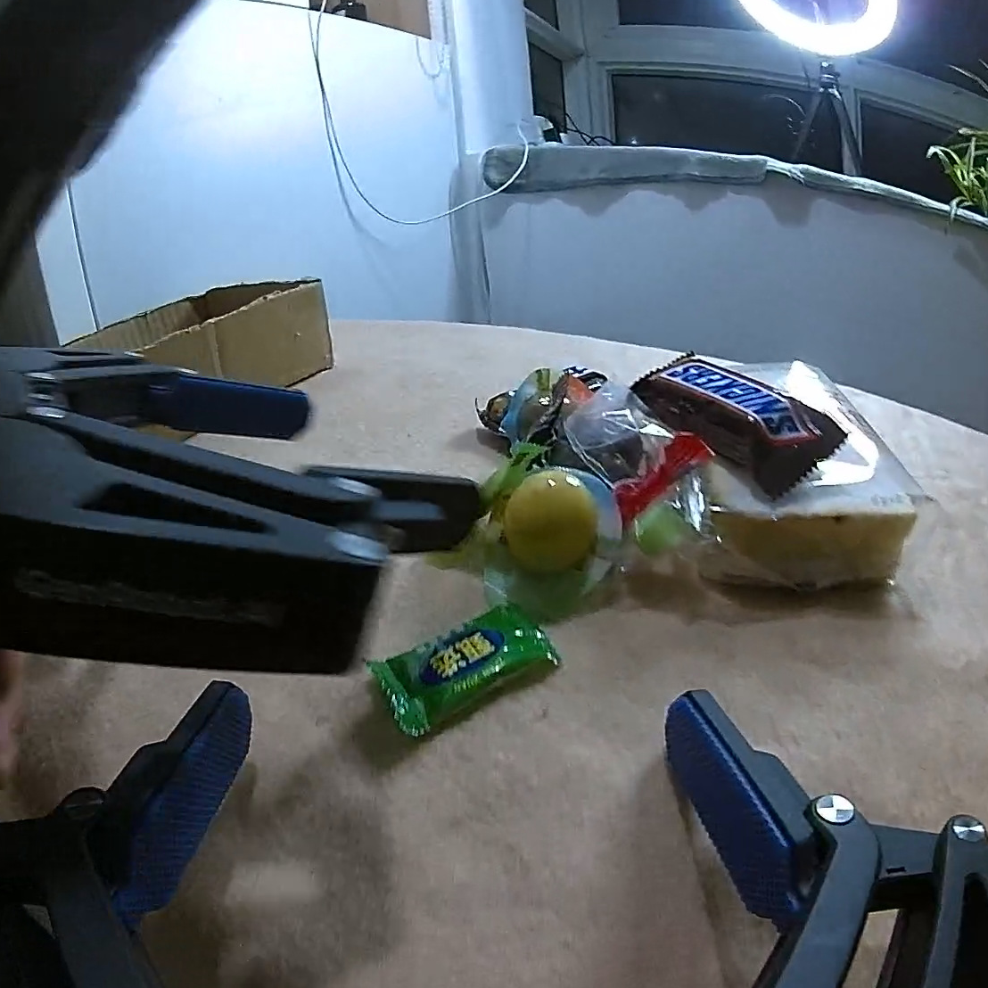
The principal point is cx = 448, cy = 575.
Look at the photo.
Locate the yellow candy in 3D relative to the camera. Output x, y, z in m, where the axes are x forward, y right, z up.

[0.150, 0.027, 0.007]

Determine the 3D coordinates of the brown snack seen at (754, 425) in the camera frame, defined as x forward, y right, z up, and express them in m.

[0.146, 0.092, 0.035]

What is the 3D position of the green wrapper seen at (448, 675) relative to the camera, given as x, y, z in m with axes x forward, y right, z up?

[0.132, -0.001, -0.033]

